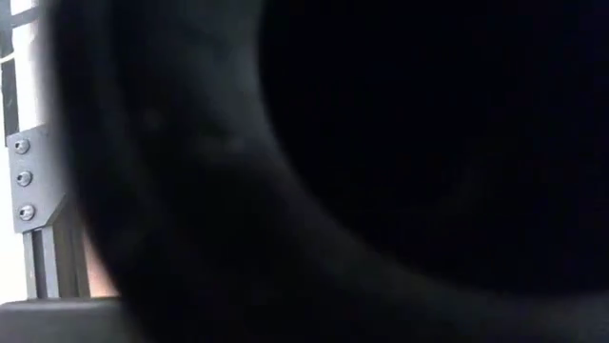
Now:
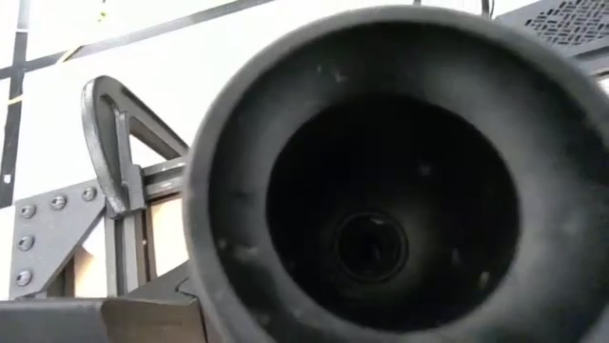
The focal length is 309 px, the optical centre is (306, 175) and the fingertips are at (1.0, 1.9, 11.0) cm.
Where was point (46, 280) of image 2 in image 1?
[48, 217]
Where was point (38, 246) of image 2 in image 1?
[36, 184]
